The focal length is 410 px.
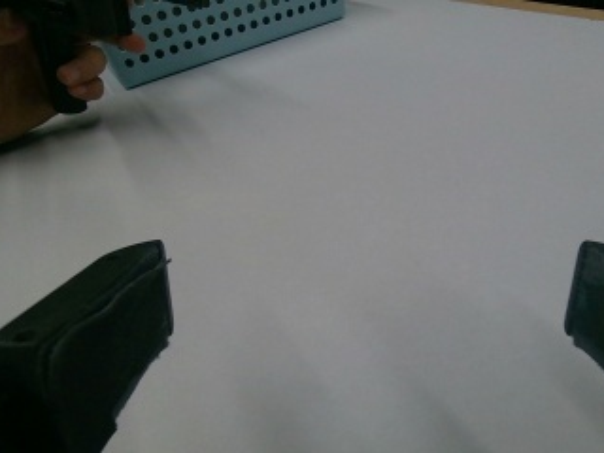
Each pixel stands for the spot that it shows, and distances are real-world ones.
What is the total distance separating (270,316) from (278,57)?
309mm

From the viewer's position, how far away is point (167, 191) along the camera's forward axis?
0.838 ft

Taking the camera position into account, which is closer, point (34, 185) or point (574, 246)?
point (574, 246)

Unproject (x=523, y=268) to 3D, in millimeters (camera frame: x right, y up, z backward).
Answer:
(92, -18, -164)

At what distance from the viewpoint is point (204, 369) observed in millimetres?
157

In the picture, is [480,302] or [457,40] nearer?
[480,302]

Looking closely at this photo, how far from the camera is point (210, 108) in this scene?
0.34 metres

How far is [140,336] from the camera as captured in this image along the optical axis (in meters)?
0.08

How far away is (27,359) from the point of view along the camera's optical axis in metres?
0.06

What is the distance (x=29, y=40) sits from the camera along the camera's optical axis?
30.7 centimetres

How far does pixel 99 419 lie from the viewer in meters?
0.07

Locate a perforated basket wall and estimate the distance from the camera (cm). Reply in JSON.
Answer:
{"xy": [236, 29], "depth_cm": 41.3}

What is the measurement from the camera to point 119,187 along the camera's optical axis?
267 millimetres

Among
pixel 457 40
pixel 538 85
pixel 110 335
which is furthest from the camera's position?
pixel 457 40

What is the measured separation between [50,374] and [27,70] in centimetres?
34.0

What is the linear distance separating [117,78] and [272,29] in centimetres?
16.1

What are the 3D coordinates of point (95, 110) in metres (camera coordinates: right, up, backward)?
(-0.181, 0.103, -0.375)

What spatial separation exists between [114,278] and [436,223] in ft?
0.50
